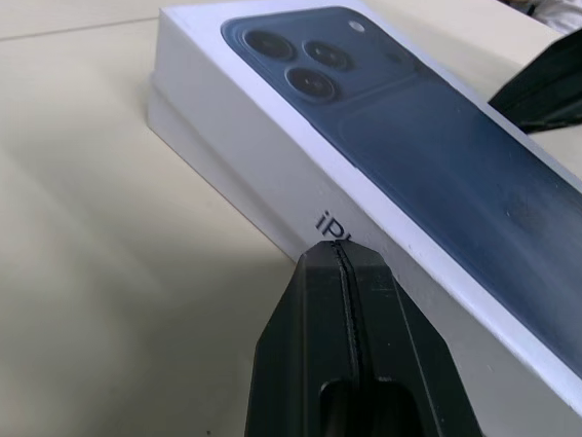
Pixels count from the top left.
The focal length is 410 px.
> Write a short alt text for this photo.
Black gripper at a boxed phone
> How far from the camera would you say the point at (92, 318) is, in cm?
10.0 centimeters
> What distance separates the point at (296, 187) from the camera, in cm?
10.3 centimeters
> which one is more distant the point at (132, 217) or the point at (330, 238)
the point at (132, 217)
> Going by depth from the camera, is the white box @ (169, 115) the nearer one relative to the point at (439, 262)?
nope
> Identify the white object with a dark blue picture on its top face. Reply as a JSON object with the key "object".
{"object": "iPhone box"}
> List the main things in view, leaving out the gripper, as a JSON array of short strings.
["iPhone box", "pale tabletop"]
